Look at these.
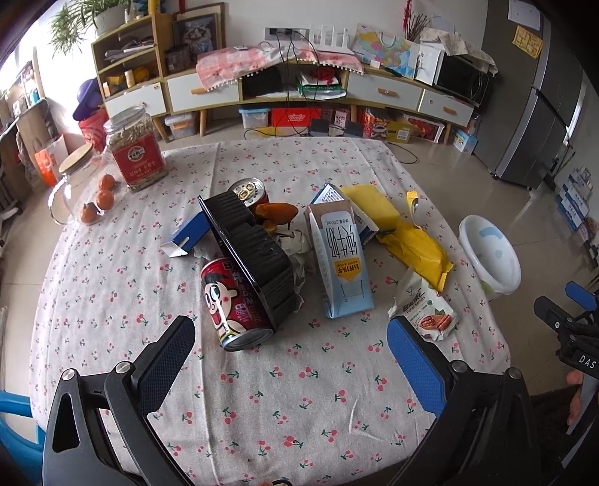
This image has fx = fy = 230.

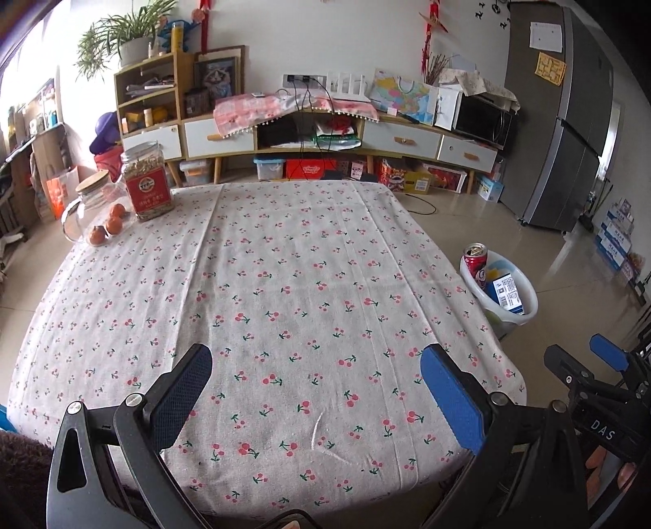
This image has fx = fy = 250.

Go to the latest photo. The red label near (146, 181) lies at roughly 37 centimeters from the camera.
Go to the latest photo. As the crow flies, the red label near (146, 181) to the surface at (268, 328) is 38 centimeters.
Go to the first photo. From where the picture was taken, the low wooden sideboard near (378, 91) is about 97 centimeters away.
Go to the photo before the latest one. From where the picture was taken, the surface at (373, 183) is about 39 centimeters away.
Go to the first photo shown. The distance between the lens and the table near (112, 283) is 25 centimeters.
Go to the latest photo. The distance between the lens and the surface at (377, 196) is 52 centimeters.
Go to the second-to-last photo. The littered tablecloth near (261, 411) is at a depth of 18 centimeters.
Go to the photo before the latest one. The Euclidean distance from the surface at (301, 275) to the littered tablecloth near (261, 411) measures 15 centimeters.
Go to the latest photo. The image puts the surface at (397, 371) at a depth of 24 centimeters.
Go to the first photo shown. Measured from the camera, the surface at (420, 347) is 8 centimeters away.
